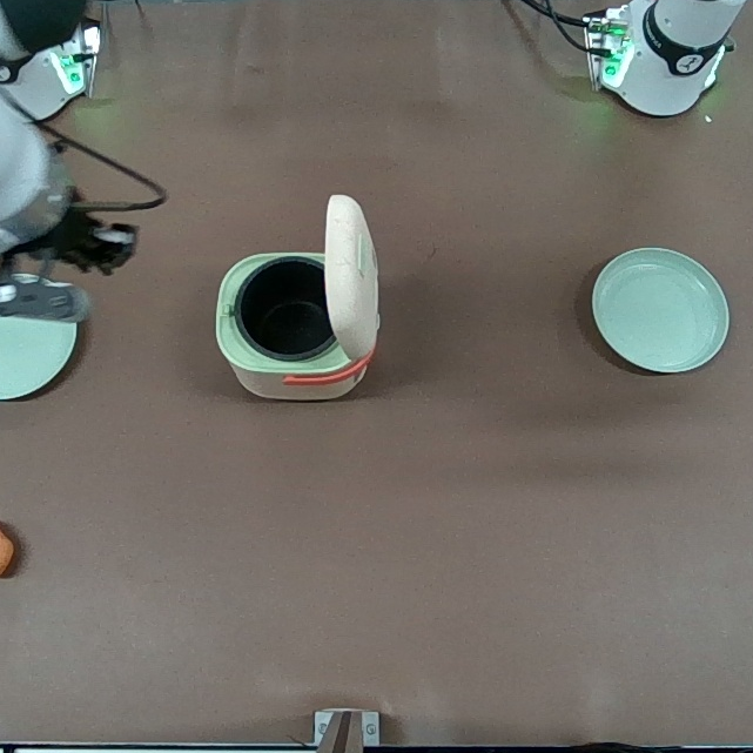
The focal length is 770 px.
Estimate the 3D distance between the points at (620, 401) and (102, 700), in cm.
80.3
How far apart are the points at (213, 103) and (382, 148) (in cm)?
30.0
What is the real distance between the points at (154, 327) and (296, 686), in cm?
54.4
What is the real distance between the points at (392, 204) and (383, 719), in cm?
74.3
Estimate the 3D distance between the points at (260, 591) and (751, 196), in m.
0.964
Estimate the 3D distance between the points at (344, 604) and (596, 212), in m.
0.707
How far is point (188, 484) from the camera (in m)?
1.081
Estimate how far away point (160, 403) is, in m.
1.122
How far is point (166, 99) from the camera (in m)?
1.308
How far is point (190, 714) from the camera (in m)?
0.972
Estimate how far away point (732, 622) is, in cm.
99.7
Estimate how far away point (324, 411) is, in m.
1.109
